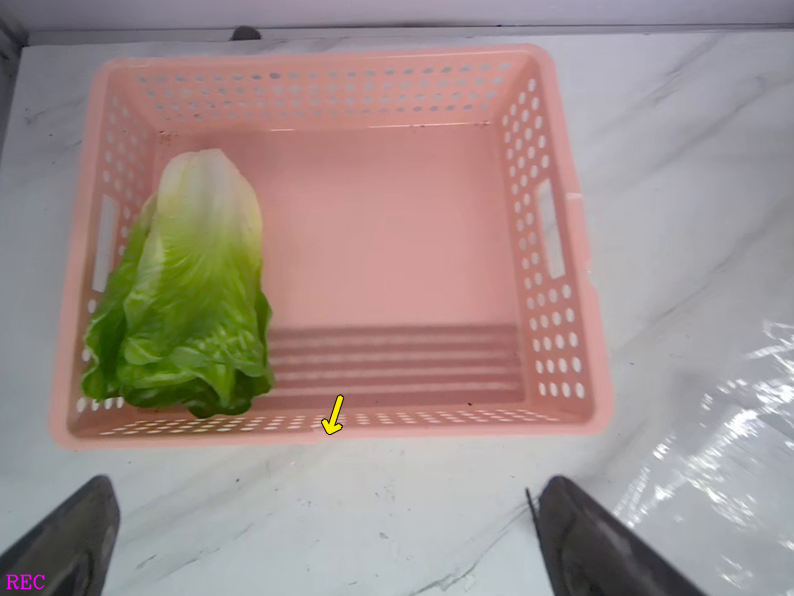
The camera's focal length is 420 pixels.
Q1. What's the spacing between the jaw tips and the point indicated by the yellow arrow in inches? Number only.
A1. 6.2

